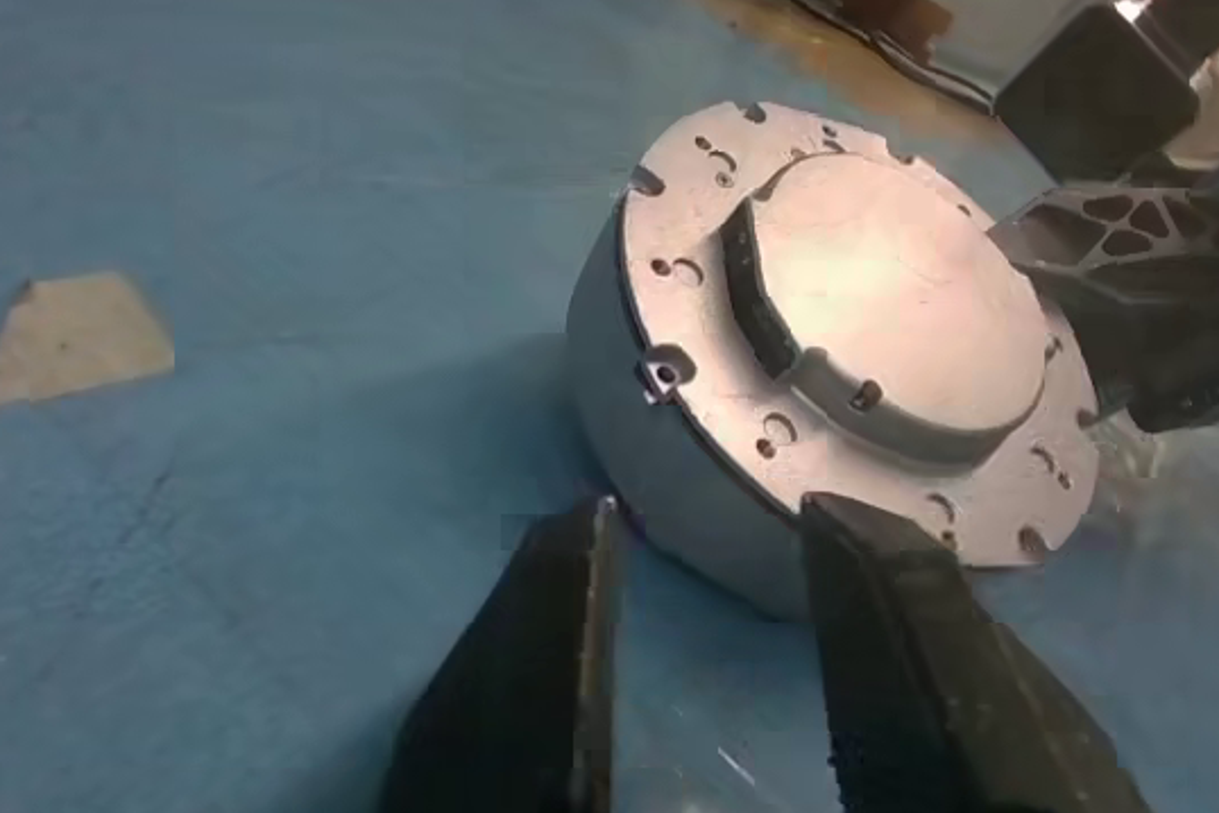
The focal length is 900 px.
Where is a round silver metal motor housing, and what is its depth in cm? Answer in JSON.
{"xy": [803, 318], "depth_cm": 13.0}
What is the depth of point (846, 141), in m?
0.176
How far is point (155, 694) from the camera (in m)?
0.096
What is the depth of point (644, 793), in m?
0.112
